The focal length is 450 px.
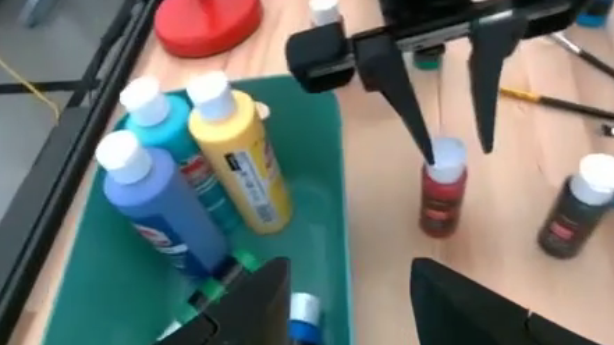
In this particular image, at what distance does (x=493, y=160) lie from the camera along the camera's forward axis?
42.2 centimetres

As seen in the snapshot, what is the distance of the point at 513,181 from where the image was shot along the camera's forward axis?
0.405m

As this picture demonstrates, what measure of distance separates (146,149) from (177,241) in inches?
2.75

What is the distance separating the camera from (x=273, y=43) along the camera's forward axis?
587 millimetres

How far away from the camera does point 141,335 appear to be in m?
0.347

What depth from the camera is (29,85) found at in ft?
6.852

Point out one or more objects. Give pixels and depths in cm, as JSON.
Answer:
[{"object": "red-brown bottle", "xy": [440, 192], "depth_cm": 33.2}]

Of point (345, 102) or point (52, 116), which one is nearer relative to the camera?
point (345, 102)

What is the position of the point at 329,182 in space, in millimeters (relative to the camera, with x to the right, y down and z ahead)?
(21, 10, 424)

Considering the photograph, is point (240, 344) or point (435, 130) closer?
point (240, 344)

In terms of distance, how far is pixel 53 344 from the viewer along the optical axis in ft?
0.861

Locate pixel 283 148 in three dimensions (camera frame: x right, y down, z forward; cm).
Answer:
(-2.1, -2.2, 41.5)

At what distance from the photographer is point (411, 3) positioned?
28.1cm

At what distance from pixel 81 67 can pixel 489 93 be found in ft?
7.220

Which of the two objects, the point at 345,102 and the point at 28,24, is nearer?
the point at 345,102

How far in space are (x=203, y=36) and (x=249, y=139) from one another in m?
0.311

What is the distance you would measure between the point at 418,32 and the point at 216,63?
35.4cm

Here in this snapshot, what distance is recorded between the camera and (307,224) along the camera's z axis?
41.4 cm
